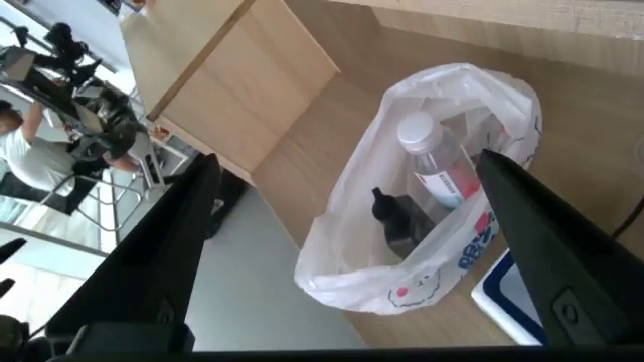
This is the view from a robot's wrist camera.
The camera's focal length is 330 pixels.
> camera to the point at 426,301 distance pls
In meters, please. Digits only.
0.393
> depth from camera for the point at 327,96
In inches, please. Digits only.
29.3
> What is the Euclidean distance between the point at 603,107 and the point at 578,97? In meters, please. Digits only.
0.032
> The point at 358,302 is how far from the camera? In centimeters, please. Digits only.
37.3
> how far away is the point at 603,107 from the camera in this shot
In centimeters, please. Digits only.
39.6
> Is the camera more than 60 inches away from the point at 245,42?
no
